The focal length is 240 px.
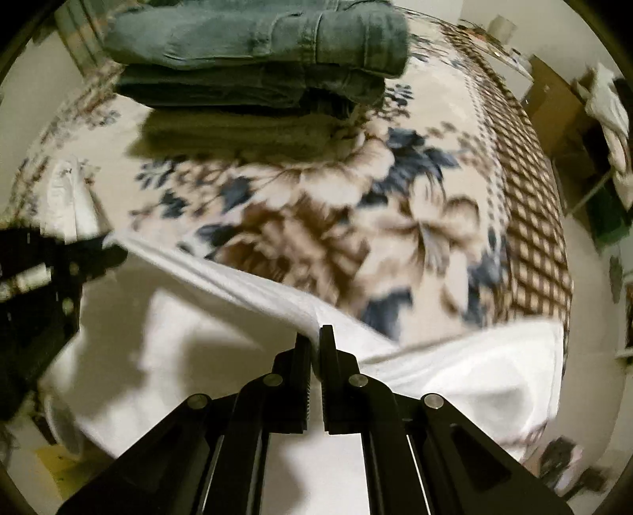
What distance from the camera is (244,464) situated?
0.116 feet

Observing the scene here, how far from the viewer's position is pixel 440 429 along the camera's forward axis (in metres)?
0.045

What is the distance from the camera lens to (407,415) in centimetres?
5.7

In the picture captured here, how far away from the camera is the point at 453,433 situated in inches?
1.80

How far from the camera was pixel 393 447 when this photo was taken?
4.1 centimetres

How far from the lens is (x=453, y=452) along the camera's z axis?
0.123 feet
